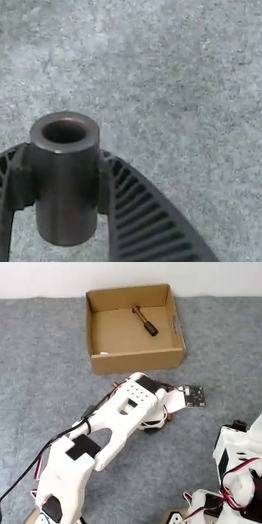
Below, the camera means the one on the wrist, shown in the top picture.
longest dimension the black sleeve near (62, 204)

0.043 meters

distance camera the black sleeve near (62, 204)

0.124 meters

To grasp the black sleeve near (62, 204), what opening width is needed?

0.019 meters

